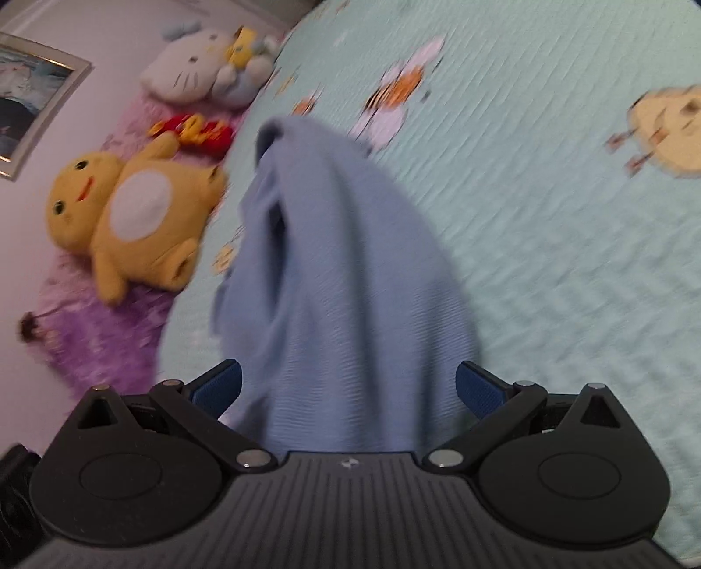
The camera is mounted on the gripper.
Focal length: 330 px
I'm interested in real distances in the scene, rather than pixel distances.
> Please estimate how far pixel [605, 373] lies from pixel [83, 337]. Tell me briefly.
Close to 120.0 centimetres.
> how far away is pixel [127, 79] from pixel [184, 184]
Tell me briefly.
Estimated: 92.3 centimetres.
> Farther one, pixel [530, 136] or pixel [605, 373]? Answer in a sentence.
It would be pixel [530, 136].
